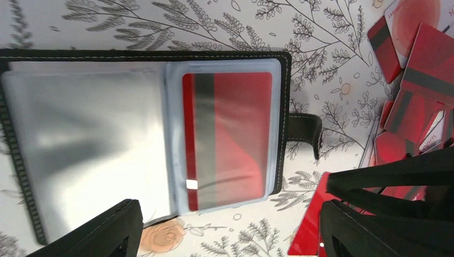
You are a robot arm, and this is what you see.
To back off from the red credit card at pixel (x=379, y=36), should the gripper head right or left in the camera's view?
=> Left
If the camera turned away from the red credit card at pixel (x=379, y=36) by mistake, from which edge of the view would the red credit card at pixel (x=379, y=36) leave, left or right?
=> Right
